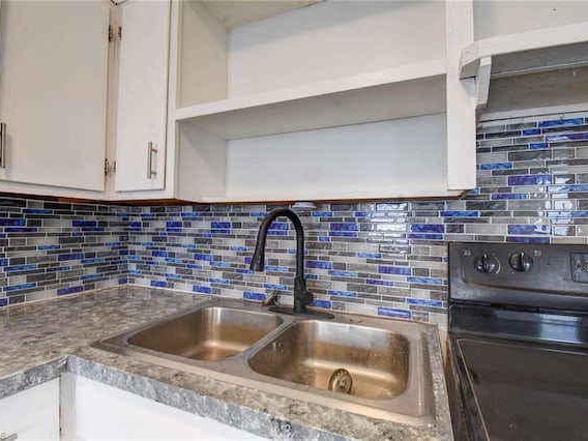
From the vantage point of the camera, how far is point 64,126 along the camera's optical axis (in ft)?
3.28

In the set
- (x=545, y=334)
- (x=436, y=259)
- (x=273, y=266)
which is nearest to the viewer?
(x=545, y=334)

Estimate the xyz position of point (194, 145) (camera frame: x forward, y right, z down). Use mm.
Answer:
(1119, -378, -284)

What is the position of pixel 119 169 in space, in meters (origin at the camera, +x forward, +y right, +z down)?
(1.11, -0.66, -0.19)

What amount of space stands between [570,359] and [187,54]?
55.6 inches

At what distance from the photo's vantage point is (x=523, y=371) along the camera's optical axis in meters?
0.60

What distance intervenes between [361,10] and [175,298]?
4.36ft

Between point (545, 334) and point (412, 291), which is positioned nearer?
point (545, 334)

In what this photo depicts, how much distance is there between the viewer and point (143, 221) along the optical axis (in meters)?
1.48

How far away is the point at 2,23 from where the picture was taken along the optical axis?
850 mm

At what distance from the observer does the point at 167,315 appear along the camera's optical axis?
3.39 feet

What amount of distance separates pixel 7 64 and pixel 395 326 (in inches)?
55.0

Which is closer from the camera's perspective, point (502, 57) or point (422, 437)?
point (422, 437)

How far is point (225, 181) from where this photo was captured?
4.22 feet

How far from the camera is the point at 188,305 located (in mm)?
1146

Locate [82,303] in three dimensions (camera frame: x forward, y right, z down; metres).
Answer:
(1.16, -0.83, 0.33)

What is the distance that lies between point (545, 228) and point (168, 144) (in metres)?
1.21

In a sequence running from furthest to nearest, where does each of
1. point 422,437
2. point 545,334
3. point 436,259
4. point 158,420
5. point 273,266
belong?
point 273,266, point 436,259, point 545,334, point 158,420, point 422,437

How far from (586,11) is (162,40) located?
1246 millimetres

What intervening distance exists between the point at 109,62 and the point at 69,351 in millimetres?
1019

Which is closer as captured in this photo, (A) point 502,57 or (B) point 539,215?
(A) point 502,57

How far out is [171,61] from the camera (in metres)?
1.03

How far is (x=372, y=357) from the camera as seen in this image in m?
0.90
